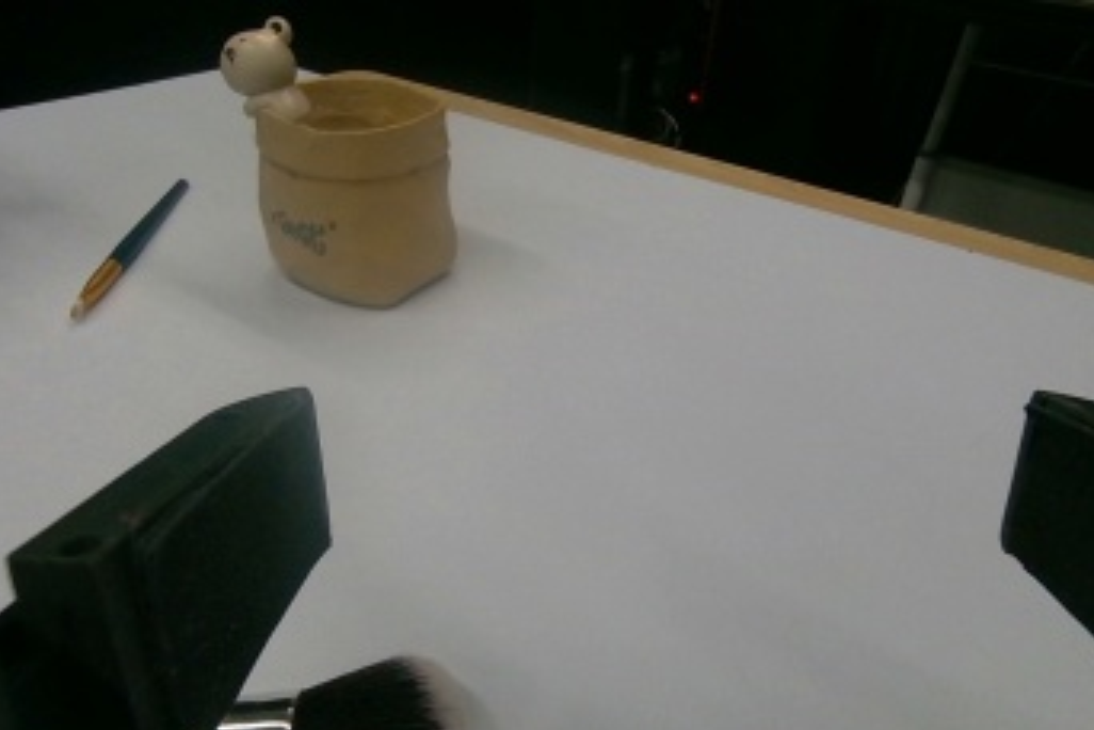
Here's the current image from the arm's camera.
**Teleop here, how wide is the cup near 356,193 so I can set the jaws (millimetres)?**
77 millimetres.

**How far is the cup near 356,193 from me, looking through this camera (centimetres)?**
26.8 centimetres.

